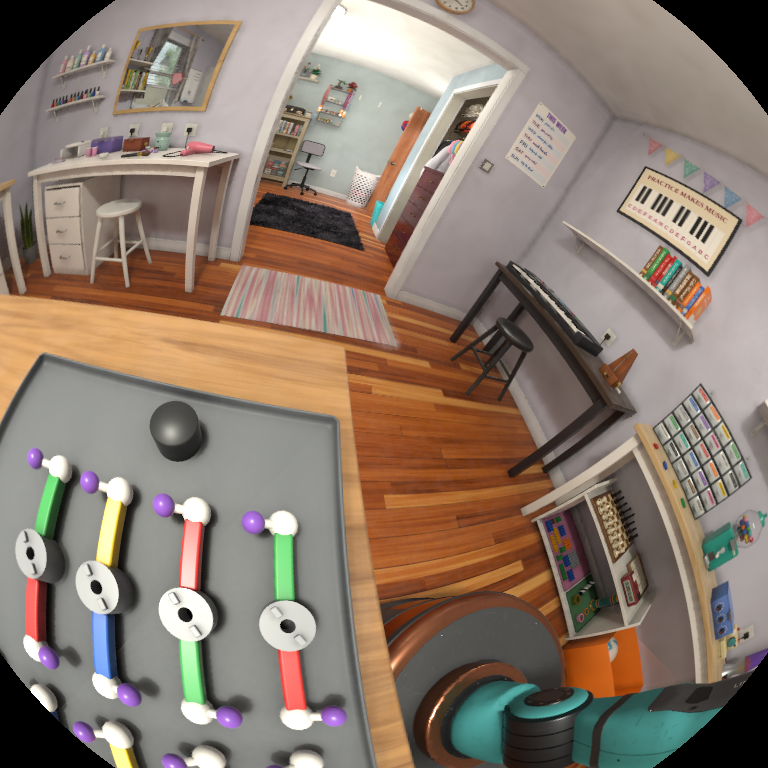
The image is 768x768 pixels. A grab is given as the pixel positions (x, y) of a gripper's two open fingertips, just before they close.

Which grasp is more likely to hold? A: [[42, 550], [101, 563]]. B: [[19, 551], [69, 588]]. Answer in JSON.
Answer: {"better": "B", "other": "finger_hits_object"}

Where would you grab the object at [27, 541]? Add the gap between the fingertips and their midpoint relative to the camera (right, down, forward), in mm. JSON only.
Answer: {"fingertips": [[9, 557], [82, 538]], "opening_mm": 81, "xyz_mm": [-221, 107, 57]}

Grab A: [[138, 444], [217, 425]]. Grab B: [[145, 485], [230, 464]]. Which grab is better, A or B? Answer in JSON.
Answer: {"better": "A", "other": "misses"}

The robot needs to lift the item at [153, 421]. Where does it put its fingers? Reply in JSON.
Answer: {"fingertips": [[143, 448], [212, 423]]}

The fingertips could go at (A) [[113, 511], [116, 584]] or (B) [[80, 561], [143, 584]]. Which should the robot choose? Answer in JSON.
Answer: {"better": "B", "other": "too_narrow"}

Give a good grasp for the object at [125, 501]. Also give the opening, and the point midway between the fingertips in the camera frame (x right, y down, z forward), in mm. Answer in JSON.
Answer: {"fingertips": [[92, 541], [136, 551]], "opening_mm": 36, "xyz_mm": [-168, 101, 96]}

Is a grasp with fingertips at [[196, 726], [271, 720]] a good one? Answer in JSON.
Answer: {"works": false, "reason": "slips"}

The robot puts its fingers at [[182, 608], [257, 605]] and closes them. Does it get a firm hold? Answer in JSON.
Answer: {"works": false, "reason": "finger_hits_object"}

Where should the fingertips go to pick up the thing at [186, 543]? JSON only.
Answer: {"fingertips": [[150, 609], [233, 614]]}

